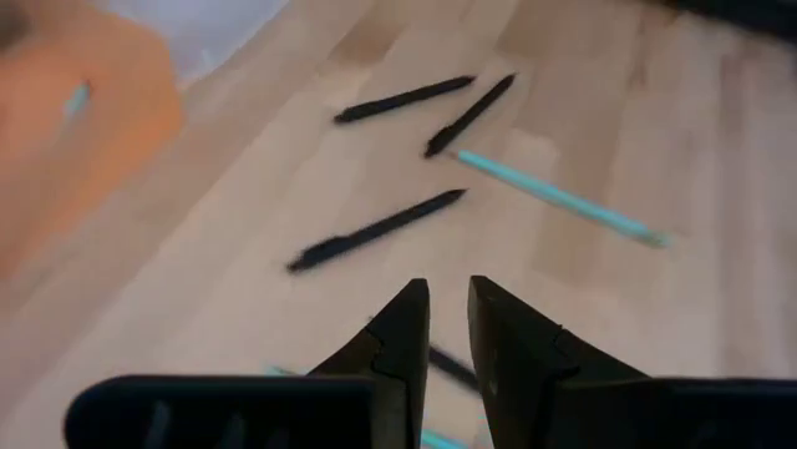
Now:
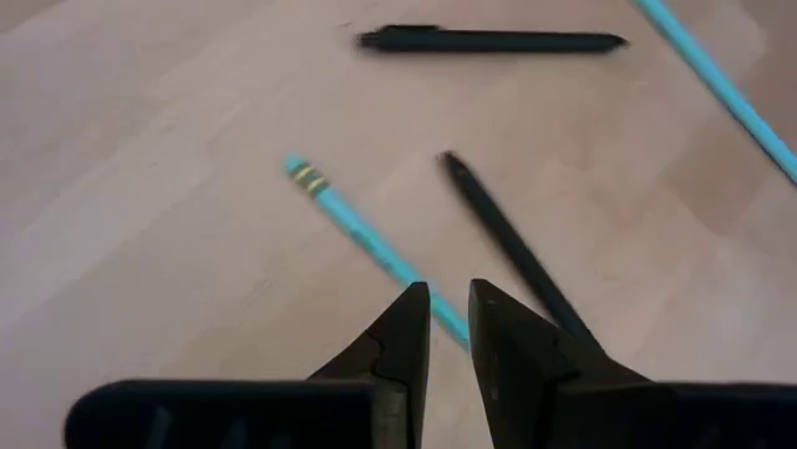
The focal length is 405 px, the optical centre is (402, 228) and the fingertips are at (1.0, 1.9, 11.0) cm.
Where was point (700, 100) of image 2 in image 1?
[531, 202]
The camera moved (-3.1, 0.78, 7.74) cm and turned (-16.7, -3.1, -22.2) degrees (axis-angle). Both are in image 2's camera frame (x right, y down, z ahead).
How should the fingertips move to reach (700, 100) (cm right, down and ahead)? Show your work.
Match in image 1: (531, 202)
Lens distortion: small
With the camera's turn undone = (531, 202) rotated by (16.7, 3.1, 22.2) degrees = (585, 139)
Disparity in x = 585 - 700 = -115 px
Pixels from centre = 585 - 402 = 183 px
Depth = (focal length * move right - pixels from centre * move ahead) / disparity = (405 * (-3.1) - 183 * 7.74) / (-115) = (-1255.5 - 1416.42) / (-115) = -2671.92 / (-115) = 23.2 cm
Right of the camera ~ 17.3 cm
Down from the camera ~ -7.5 cm
From the fingertips = (right, down, depth) - fingertips = (17.3, -7.5, 23.2) - (1.0, 1.9, 11.0) = (16.3, -9.4, 12.2) cm
Between the fingers? no
